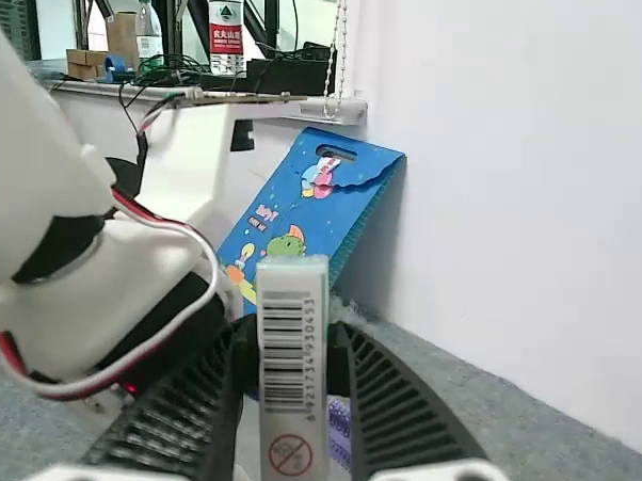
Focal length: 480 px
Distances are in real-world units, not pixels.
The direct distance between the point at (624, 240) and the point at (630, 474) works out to 7.5 inches.
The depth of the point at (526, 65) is 17.2 inches.
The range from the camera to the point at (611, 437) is 16.8 inches.
